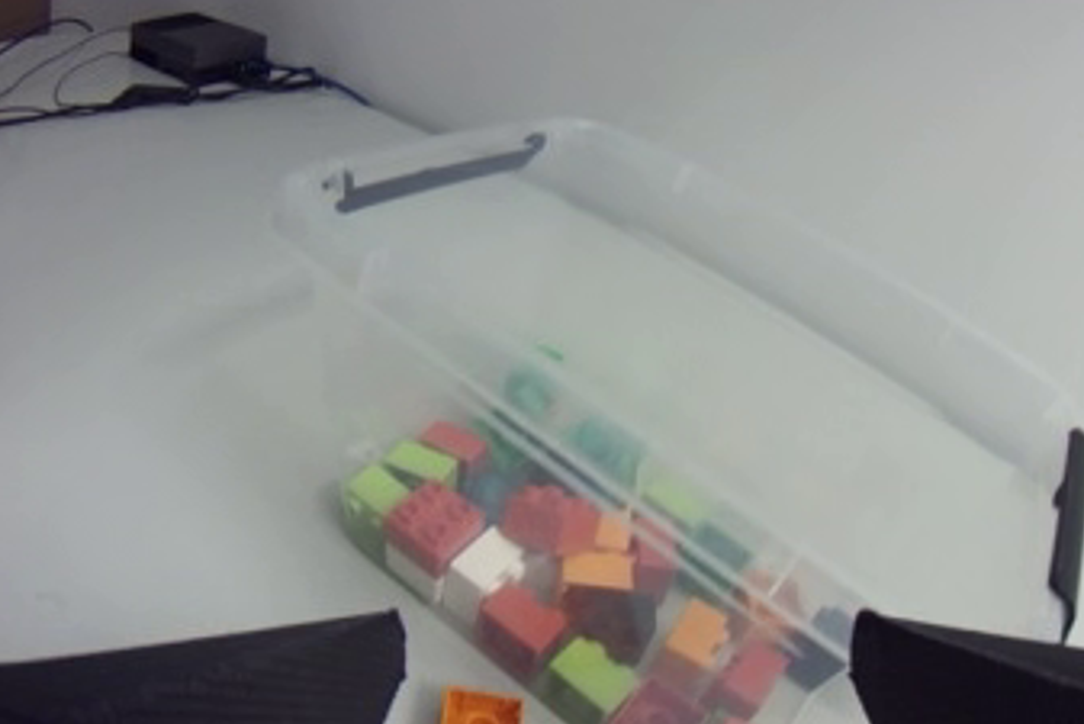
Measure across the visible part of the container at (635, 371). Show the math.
Real span ≈ 22.8 cm
Edge pixels: (489, 652), (808, 233)
Apparent span = √((808 - 489)² + (652 - 233)²) = 527 px
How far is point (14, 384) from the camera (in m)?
0.33
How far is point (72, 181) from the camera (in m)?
0.51
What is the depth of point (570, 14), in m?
0.61
